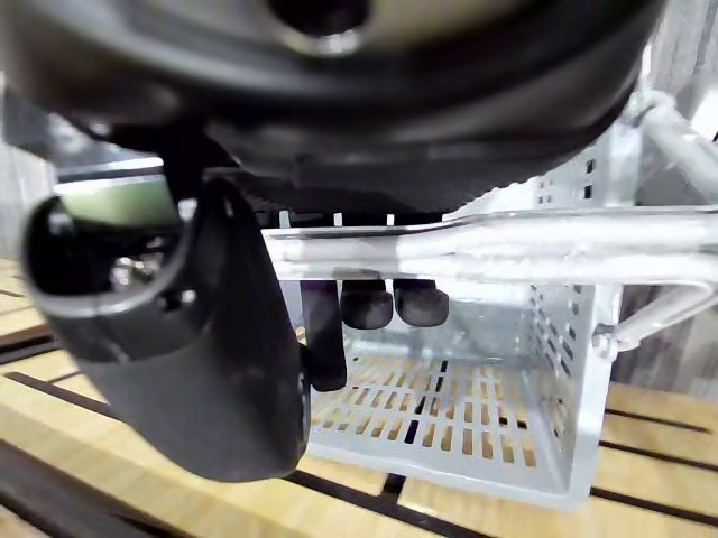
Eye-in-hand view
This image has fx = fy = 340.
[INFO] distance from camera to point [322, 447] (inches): 11.1
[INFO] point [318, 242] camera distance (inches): 3.8
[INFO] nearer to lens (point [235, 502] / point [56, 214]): point [56, 214]
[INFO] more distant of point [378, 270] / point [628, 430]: point [628, 430]
